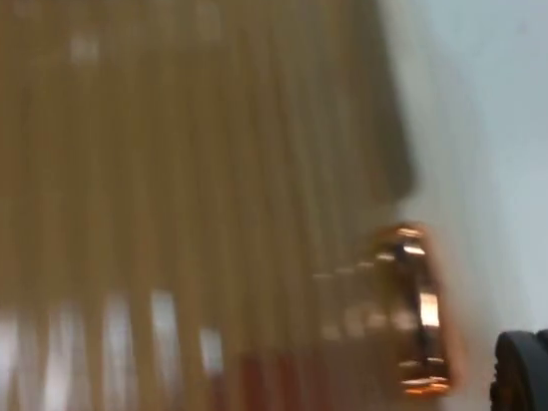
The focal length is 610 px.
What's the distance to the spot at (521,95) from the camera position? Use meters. 0.283 m
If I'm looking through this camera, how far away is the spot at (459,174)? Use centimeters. 28.7 cm
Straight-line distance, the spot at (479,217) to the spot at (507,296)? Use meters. 0.038 m
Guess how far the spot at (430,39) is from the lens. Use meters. 0.309 m
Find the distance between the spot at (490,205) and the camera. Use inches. 11.1 in
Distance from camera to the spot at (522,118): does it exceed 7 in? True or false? True
